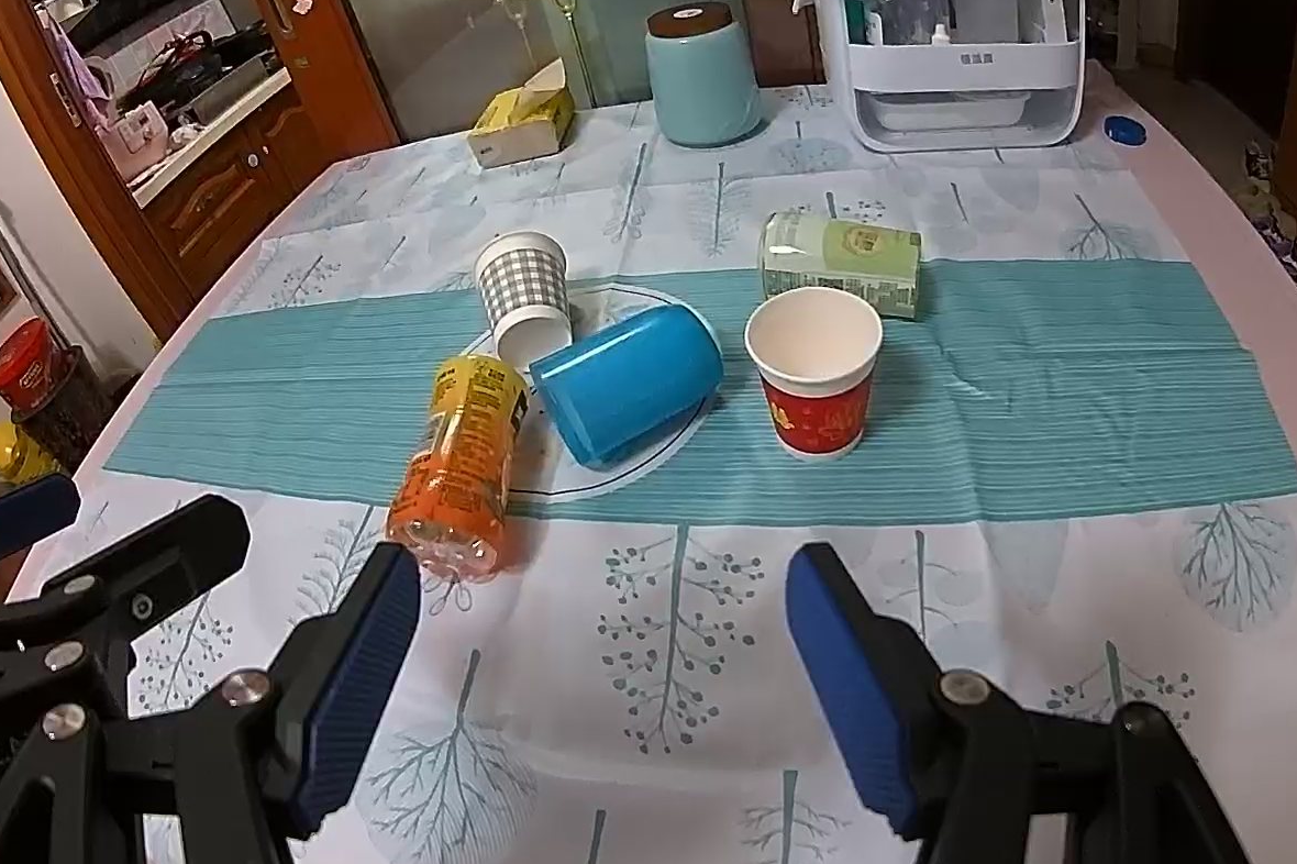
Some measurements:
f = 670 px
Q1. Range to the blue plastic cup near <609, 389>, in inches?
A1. approximately 14.7 inches

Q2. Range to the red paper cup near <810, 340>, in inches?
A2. approximately 13.4 inches

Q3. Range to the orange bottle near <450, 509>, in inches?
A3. approximately 13.0 inches

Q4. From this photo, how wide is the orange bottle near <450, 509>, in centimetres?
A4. approximately 5.5 centimetres

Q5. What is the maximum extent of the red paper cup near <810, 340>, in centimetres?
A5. approximately 9.1 centimetres

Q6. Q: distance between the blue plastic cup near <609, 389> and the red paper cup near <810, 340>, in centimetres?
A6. approximately 11.3 centimetres

